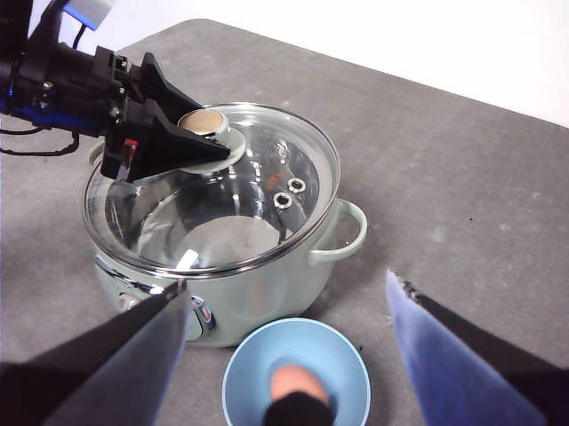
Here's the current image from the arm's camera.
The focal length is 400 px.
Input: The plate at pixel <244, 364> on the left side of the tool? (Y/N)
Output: Y
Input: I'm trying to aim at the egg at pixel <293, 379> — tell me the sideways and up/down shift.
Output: 0.2 centimeters right, 18.9 centimeters down
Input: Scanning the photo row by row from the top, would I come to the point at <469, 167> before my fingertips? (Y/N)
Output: Y
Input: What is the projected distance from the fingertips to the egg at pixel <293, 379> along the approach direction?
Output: 15.7 centimeters
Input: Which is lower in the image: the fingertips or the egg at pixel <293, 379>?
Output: the egg at pixel <293, 379>
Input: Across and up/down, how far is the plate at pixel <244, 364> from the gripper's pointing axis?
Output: 4.1 centimeters left, 18.1 centimeters down
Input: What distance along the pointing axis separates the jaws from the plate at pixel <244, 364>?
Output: 16.6 centimeters
